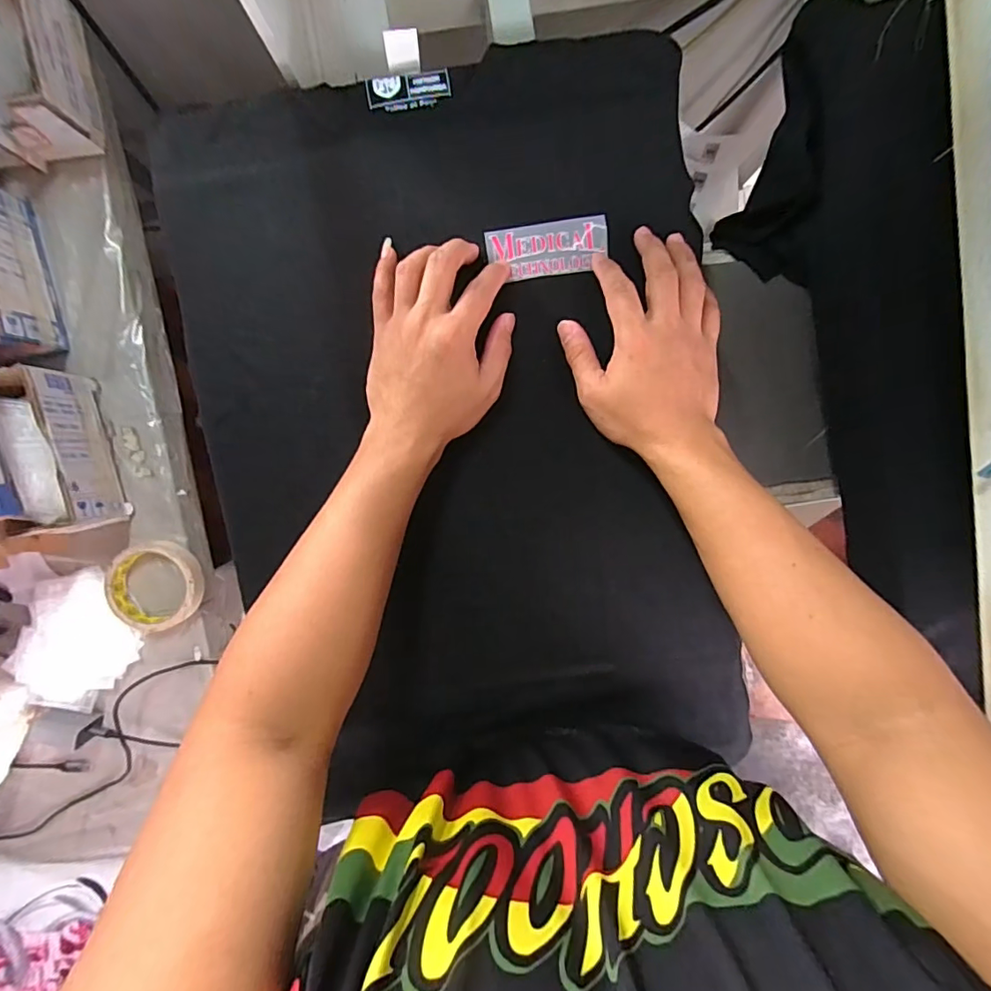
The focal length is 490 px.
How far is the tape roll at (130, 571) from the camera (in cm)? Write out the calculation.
Edge pixels: (105, 588), (205, 588)
Physical size ≈ 10.7 cm
Size in pixels = 205 - 105 = 100 px
Depth = focal length × physical size / size in pixels = 490 × 10.7 / 100 = 52.4 cm
